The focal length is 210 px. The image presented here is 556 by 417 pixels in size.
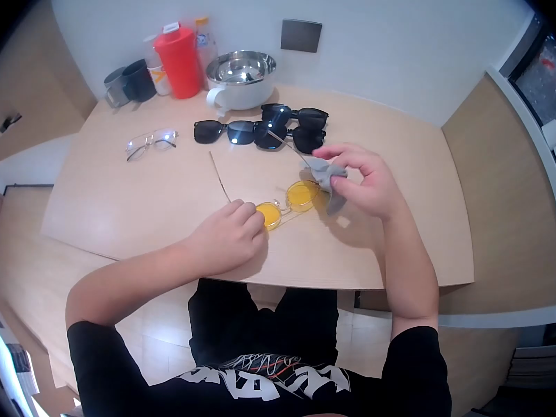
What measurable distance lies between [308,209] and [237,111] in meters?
0.280

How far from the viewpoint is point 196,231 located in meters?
0.271

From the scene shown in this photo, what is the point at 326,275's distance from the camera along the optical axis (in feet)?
1.149

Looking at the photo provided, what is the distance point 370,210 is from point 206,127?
36.5 centimetres

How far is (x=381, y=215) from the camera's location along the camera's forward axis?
0.263 m

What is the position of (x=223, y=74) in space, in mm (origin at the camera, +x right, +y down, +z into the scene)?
(-127, -314, 417)

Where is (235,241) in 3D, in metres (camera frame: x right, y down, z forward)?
(-0.054, 0.041, 0.265)

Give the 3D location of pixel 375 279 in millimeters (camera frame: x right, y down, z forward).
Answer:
(176, 126, 343)

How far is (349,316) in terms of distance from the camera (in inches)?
40.83

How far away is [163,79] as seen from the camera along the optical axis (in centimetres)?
41.2

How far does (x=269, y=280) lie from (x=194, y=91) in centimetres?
48.7

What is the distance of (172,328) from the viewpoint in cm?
98.2

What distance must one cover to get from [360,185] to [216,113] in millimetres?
350

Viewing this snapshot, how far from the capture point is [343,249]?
0.366 meters

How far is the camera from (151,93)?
1.526ft

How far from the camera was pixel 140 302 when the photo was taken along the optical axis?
0.775 ft

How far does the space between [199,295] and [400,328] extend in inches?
20.99
